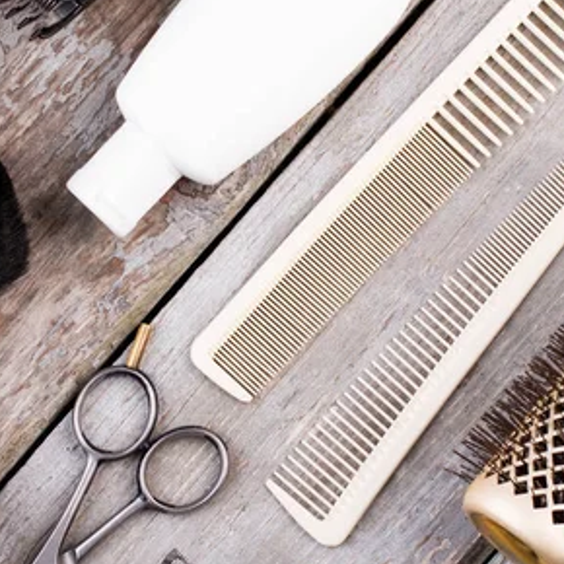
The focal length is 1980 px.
Find the true width of the bottle cap.
1) 24 millimeters 2) 7 millimeters 3) 13 millimeters 4) 45 millimeters

1

Say the depth of the bottle cap.
1) 1078 millimeters 2) 594 millimeters

2

